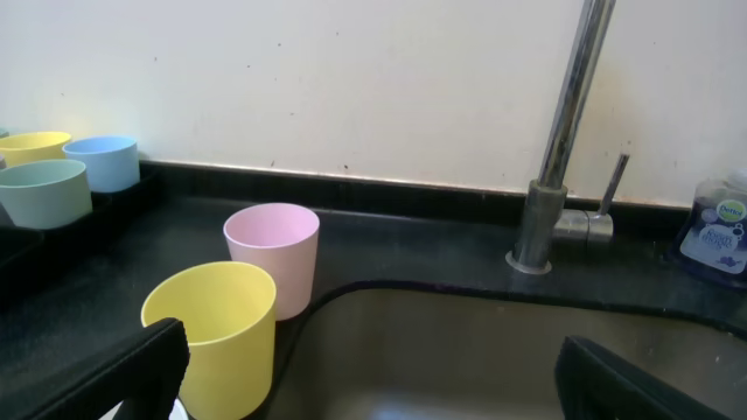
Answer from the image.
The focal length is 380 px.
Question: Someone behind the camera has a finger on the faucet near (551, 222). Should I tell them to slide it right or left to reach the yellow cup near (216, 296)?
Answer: left

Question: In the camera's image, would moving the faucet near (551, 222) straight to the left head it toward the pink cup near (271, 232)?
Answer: yes

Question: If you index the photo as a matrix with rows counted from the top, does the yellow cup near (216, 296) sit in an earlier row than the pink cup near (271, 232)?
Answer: no

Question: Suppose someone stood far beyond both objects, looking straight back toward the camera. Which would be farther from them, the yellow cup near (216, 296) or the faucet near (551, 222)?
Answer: the yellow cup

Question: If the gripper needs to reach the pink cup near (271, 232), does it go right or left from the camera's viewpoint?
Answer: left

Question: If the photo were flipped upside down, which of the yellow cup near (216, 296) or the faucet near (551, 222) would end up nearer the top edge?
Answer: the yellow cup

